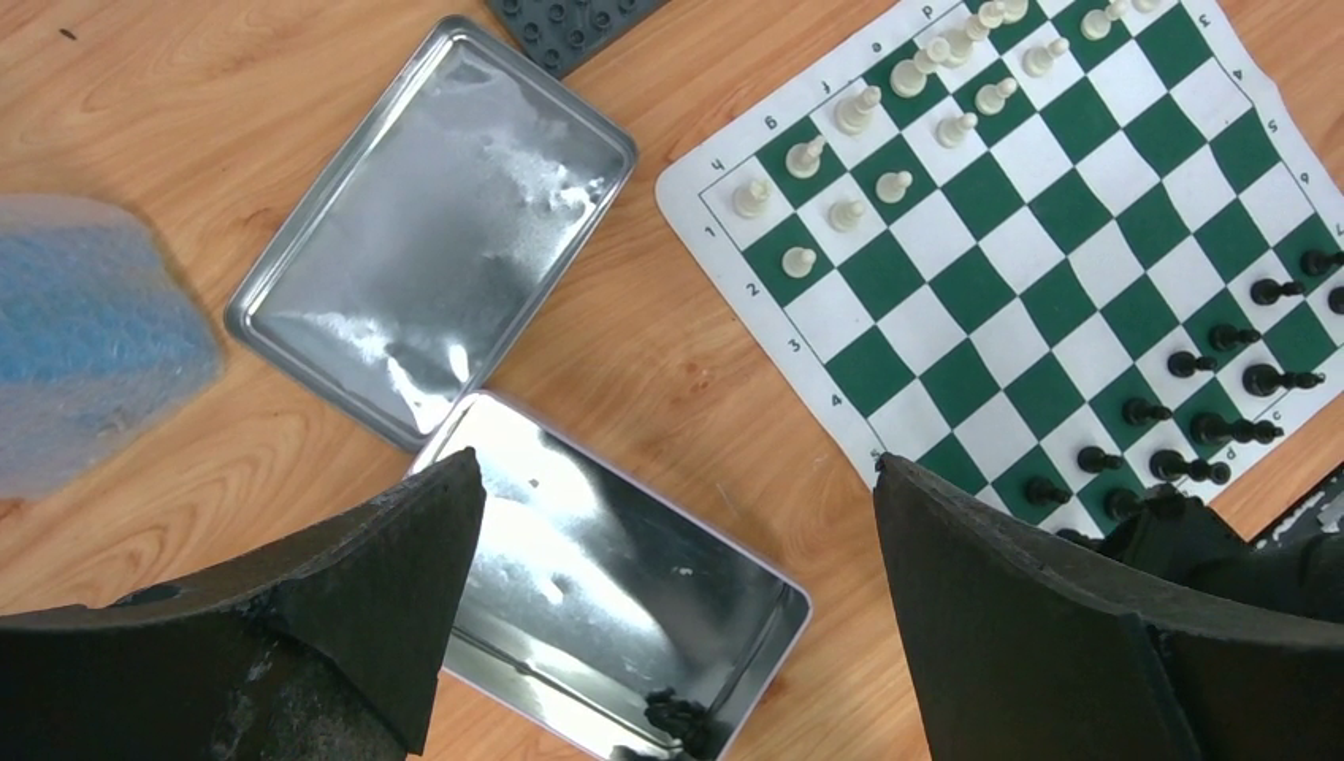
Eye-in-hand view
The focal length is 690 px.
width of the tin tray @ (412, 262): 12.1cm.
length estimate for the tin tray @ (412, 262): 19.5cm.
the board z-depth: 37.7cm.
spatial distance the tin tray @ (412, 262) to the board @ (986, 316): 30.5cm.
